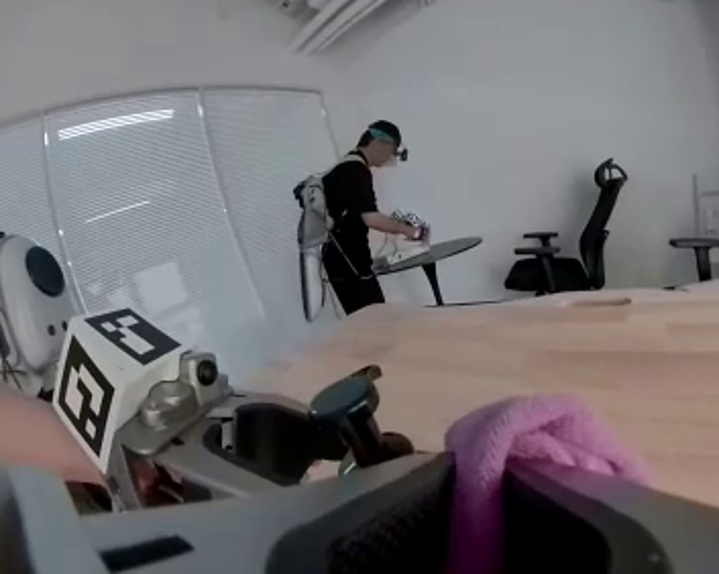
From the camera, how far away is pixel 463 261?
2.390m

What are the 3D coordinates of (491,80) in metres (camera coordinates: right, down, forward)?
(0.795, -1.454, 1.770)

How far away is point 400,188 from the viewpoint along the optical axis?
2631mm

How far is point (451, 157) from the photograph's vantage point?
2187mm

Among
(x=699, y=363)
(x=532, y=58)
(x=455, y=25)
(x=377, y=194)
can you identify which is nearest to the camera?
(x=699, y=363)

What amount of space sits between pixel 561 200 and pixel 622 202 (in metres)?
0.402

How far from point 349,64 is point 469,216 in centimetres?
186.3

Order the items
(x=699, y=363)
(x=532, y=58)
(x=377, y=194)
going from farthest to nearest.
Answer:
(x=377, y=194), (x=532, y=58), (x=699, y=363)

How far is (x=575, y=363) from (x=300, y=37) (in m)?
3.078

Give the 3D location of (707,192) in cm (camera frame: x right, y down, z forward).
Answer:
(182.1, -59.1, 93.2)

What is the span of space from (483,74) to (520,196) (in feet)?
3.018

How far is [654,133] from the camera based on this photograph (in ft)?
3.603

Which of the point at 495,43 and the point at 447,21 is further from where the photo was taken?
the point at 447,21

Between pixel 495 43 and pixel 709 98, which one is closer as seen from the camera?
pixel 709 98

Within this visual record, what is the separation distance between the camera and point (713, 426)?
0.115 meters

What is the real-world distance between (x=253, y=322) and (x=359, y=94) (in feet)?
6.940

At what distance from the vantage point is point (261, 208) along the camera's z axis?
2.394m

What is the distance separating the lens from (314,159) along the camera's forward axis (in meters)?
2.638

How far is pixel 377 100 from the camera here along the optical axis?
2521 millimetres

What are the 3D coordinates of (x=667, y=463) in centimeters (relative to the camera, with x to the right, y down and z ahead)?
(20.3, 12.8, 12.1)

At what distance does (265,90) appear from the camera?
2.369 meters

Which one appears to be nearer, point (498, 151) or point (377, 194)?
point (498, 151)

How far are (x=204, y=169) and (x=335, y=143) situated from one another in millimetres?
1130
